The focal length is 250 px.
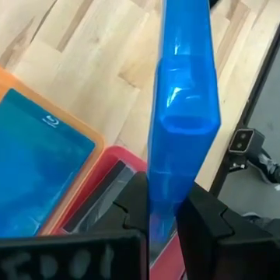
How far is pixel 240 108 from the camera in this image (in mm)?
461

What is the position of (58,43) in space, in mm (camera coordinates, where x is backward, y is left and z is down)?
(-378, 122, -145)

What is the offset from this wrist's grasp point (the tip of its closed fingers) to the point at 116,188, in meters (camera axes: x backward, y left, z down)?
(-0.260, 0.047, 0.050)

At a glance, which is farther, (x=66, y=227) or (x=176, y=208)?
(x=66, y=227)

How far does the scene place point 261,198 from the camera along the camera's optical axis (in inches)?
58.58

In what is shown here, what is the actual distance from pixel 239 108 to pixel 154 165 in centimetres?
43.3

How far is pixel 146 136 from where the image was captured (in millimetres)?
411

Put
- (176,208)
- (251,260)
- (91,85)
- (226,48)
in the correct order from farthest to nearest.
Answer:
1. (226,48)
2. (91,85)
3. (176,208)
4. (251,260)

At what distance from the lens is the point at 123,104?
40.2 centimetres

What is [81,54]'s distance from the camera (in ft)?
1.269

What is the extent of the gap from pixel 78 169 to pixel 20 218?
10.2 cm

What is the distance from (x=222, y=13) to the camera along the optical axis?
17.96 inches

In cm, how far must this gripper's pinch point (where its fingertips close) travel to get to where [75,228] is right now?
28.1

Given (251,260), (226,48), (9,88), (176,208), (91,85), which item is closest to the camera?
(251,260)

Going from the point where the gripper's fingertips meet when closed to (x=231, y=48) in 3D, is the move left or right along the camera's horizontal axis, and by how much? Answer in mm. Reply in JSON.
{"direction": "right", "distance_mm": 156}

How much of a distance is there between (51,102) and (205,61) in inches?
13.57

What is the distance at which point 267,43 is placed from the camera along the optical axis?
0.481 metres

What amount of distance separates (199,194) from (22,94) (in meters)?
0.346

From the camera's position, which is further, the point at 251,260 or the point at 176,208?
the point at 176,208

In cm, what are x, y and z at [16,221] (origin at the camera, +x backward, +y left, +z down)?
(-34.5, 16.9, 11.2)

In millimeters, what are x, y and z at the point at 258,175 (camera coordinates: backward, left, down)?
(-1486, -709, 212)

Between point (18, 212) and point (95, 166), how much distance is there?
12.1 centimetres

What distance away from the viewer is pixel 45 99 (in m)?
0.367

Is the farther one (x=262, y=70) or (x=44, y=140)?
(x=262, y=70)

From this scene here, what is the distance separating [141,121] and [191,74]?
0.351 metres

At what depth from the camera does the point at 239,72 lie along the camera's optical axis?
462 mm

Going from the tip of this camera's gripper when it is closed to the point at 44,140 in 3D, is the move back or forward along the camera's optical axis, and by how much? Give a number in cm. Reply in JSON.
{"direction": "forward", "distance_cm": 24.5}
